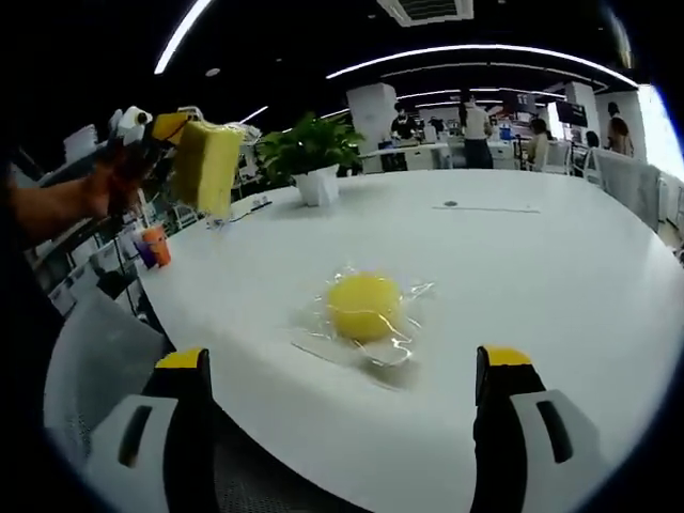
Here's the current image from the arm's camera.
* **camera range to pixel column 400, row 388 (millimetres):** 163
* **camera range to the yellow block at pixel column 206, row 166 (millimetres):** 170
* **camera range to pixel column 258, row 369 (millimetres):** 212
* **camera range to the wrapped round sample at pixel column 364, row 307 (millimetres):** 213
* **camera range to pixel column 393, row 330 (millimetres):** 221
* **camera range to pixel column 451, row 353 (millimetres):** 179
